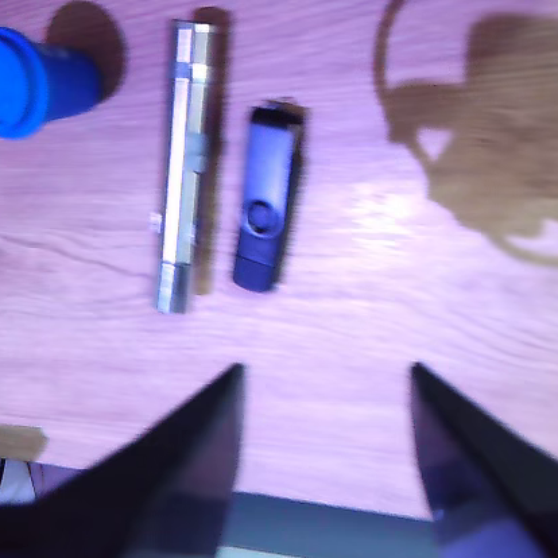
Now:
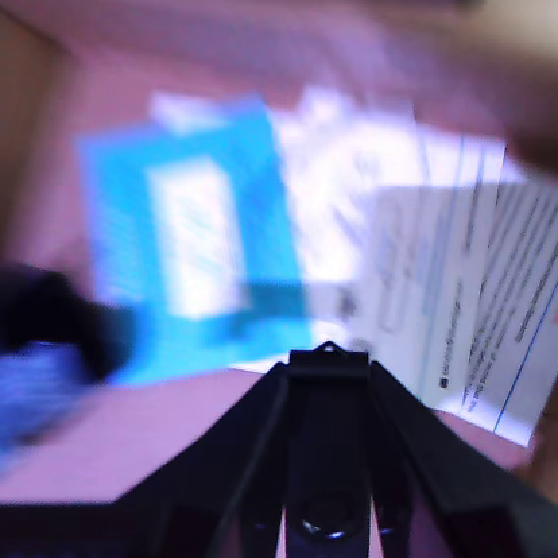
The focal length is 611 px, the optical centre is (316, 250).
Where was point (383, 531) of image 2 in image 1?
on the gripper
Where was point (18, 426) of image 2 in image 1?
out of view
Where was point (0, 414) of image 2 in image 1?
out of view
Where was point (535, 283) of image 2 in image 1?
out of view
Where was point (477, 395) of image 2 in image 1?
out of view
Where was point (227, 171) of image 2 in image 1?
out of view
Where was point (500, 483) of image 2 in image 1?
on the gripper
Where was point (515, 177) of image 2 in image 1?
out of view
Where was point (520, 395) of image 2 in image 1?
out of view
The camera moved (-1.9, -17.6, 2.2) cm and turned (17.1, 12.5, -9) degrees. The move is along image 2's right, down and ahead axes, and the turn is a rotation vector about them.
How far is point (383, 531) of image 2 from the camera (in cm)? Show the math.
In image 1: it moves with the camera, so can't triangulate
Depth by eye ~ 10.8 cm
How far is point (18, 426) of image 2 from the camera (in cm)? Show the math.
In image 1: out of view, so can't triangulate
Depth by eye ~ 18.1 cm
